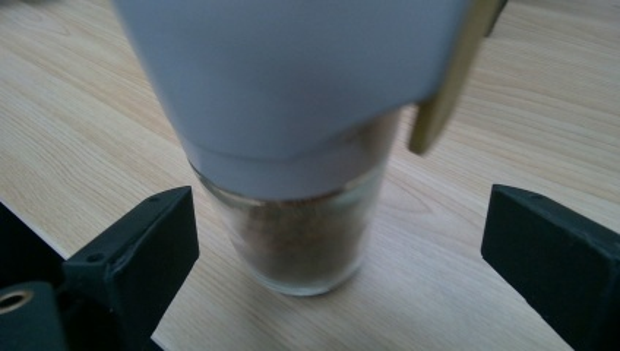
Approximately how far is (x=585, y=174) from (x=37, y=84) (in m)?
0.387

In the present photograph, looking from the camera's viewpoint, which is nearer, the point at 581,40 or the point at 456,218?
the point at 456,218

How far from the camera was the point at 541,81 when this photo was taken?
0.233 m

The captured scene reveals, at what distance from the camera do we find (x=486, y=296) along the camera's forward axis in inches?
5.80

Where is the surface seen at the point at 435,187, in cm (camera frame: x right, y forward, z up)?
(7.3, 18.4, -0.7)

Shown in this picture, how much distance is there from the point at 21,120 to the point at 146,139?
98mm

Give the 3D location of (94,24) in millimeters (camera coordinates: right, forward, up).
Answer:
(-206, 302, 145)

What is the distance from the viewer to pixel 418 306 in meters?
0.146

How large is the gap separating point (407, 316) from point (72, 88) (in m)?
0.280

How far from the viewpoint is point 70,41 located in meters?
0.285

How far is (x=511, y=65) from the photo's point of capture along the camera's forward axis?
246mm

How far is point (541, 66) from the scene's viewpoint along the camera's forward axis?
0.243 m

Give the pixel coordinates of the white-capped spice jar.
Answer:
[293, 146]

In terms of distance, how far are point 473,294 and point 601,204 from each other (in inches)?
3.74

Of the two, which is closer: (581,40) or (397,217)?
(397,217)

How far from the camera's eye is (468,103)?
224mm

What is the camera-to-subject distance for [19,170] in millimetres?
195
